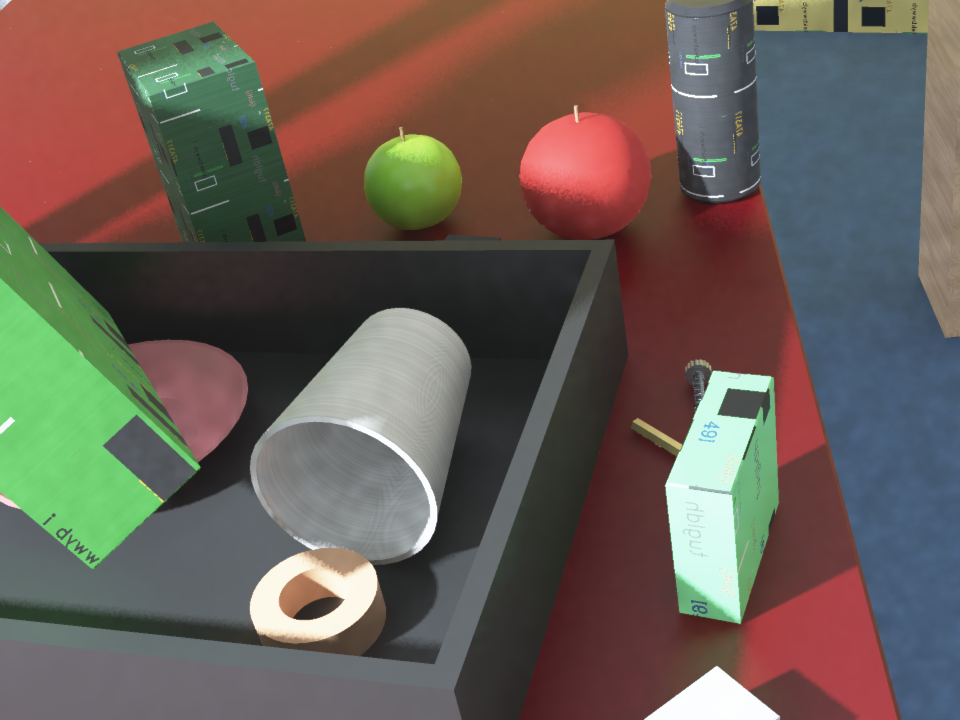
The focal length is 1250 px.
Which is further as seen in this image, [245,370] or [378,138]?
[378,138]

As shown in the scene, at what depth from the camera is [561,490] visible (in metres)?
0.565

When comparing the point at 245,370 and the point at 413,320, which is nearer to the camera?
the point at 413,320

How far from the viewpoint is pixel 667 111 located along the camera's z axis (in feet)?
3.113

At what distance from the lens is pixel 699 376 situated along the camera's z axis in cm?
65.9

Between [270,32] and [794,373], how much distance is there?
0.772m

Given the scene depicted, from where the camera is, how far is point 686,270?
2.502 feet

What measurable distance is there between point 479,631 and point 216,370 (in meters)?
0.321

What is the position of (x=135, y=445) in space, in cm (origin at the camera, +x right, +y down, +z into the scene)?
(-13.4, 3.3, 48.8)

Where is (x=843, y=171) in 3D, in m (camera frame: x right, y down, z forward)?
(0.728, -0.378, 2.507)

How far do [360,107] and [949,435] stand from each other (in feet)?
3.760

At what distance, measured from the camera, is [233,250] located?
2.365 ft

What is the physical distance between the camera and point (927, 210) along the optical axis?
6.697 ft

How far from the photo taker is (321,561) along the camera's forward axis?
573 millimetres

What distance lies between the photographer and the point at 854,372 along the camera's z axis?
1.980 m

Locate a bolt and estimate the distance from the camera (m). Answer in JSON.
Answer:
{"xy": [698, 378], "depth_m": 0.657}

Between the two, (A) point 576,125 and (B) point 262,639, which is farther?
(A) point 576,125

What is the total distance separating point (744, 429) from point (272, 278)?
0.319m
